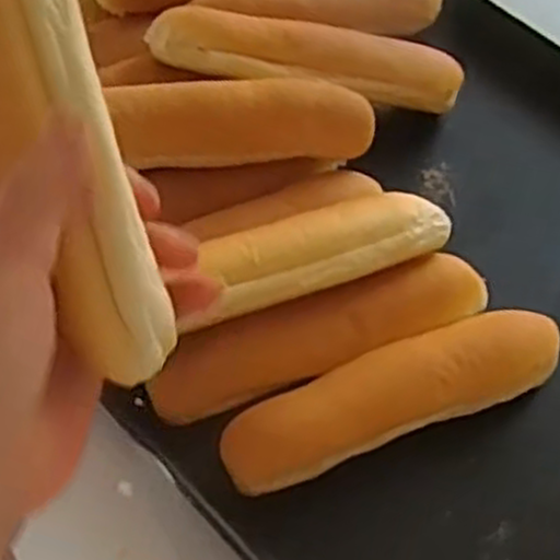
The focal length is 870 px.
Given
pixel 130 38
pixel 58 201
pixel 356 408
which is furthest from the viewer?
pixel 130 38

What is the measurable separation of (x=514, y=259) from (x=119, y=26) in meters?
0.28

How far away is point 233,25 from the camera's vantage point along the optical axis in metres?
0.53

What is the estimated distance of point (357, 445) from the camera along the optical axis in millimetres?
423

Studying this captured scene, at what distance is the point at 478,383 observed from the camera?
433mm

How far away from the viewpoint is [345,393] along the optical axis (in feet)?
1.38

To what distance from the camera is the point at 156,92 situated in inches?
18.54

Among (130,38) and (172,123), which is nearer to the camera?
(172,123)

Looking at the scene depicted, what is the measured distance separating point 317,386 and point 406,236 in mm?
92

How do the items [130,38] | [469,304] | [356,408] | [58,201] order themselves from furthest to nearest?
[130,38] → [469,304] → [356,408] → [58,201]

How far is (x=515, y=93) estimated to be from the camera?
1.929 ft

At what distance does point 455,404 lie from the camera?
434mm

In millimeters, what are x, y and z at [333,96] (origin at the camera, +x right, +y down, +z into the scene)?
(30, -103, 490)

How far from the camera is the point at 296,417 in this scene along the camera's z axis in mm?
416

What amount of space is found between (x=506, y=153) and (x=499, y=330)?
6.34 inches

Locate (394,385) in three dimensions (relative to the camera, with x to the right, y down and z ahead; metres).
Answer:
(0.056, 0.052, 0.423)

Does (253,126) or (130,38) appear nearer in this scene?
(253,126)

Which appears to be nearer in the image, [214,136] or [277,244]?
[277,244]

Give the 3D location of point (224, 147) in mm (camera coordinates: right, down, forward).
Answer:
(-31, -75, 495)

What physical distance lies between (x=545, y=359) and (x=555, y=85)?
23.2 centimetres

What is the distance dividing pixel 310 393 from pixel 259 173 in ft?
0.52

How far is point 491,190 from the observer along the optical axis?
0.55m

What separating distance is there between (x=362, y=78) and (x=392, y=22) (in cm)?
7.8
